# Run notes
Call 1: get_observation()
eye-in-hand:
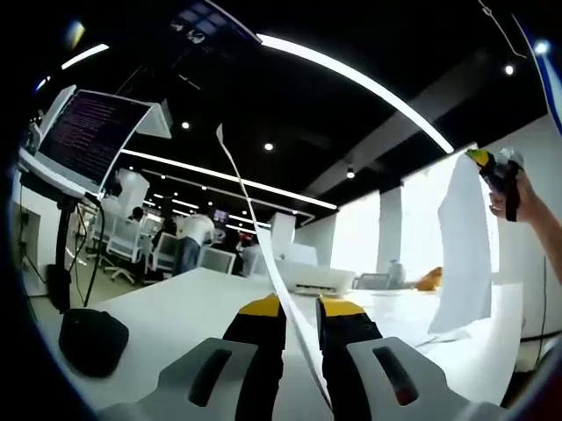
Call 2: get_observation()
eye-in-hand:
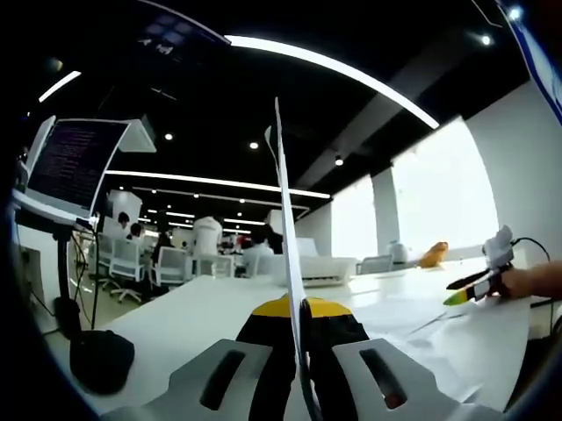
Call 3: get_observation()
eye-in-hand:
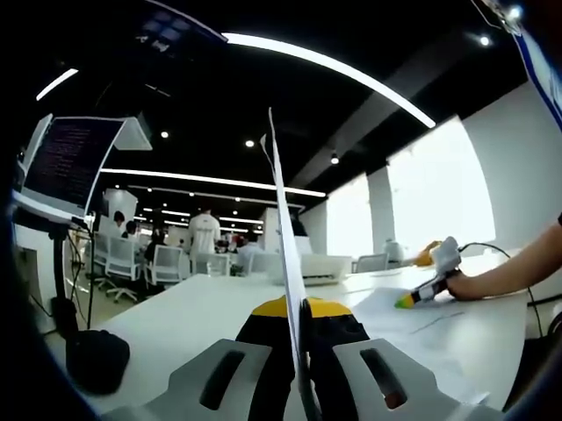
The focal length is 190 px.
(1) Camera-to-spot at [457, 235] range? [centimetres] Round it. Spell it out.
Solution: one hundred eighty centimetres
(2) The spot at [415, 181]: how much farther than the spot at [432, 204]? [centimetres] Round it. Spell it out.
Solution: thirty-five centimetres
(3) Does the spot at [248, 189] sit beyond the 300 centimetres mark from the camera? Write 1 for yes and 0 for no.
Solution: 1
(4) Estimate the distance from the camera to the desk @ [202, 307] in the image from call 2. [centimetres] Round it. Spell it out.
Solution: thirty-four centimetres
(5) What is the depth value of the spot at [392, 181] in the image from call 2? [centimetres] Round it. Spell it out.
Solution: three hundred fifteen centimetres
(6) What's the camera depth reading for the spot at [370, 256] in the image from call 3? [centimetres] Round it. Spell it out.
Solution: one hundred ninety-four centimetres
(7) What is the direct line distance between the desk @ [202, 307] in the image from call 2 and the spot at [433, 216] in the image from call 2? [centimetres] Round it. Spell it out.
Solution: two hundred ninety-six centimetres
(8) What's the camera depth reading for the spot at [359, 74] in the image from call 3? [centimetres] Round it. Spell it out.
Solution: one hundred thirty-nine centimetres
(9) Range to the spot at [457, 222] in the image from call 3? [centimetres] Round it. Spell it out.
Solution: one hundred eighty-two centimetres
